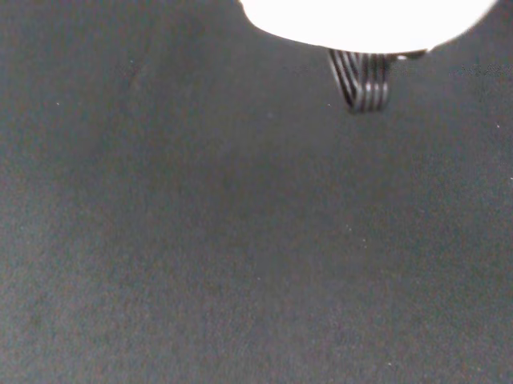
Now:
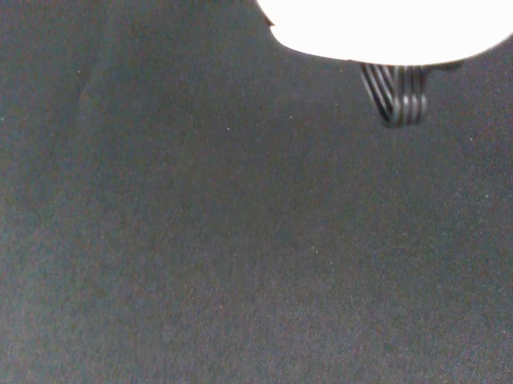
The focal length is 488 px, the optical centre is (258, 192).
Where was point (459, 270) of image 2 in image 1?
[485, 249]
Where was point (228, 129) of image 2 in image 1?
[269, 116]
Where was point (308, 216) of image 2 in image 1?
[343, 197]
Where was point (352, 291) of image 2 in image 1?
[383, 267]
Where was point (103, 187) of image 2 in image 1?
[152, 168]
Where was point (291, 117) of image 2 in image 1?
[329, 105]
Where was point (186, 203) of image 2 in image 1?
[228, 184]
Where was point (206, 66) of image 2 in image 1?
[250, 58]
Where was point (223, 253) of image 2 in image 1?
[262, 230]
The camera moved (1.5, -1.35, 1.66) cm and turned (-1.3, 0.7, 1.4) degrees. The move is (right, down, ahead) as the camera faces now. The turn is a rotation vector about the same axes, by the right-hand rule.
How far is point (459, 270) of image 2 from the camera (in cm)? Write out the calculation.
In image 1: (485, 249)
Lens distortion: small
With the camera's turn undone = (485, 249) rotated by (1.3, -0.7, -1.4) degrees = (478, 232)
Parallax in y = 232 - 270 = -38 px
Pixels from centre = 232 - 192 = 40 px
Depth = (focal length * move down - pixels from centre * move ahead) / parallax = (488 * (-1.35) - 40 * 1.66) / (-38) = (-658.8 - 66.4) / (-38) = -725.2 / (-38) = 19.1 cm
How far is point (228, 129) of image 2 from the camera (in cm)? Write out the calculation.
In image 1: (269, 116)
Lens distortion: small
With the camera's turn undone = (269, 116) rotated by (1.3, -0.7, -1.4) degrees = (261, 104)
Parallax in x = 261 - 228 = 33 px
Pixels from centre = 261 - 258 = 3 px
Depth = (focal length * move right - pixels from centre * move ahead) / parallax = (488 * 1.5 - 3 * 1.66) / 33 = (732 - 4.98) / 33 = 727.02 / 33 = 22.0 cm
